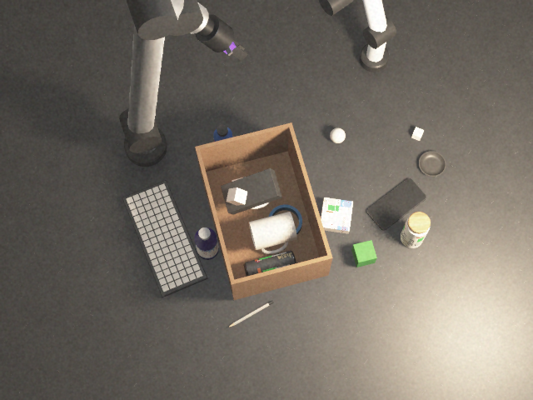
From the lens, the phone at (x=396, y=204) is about 254 cm away.
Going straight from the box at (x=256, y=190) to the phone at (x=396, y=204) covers 40 cm.
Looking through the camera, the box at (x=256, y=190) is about 242 cm away.
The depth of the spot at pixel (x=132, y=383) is 239 cm.
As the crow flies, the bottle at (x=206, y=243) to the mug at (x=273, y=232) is 18 cm.
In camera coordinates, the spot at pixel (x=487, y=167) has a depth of 258 cm.
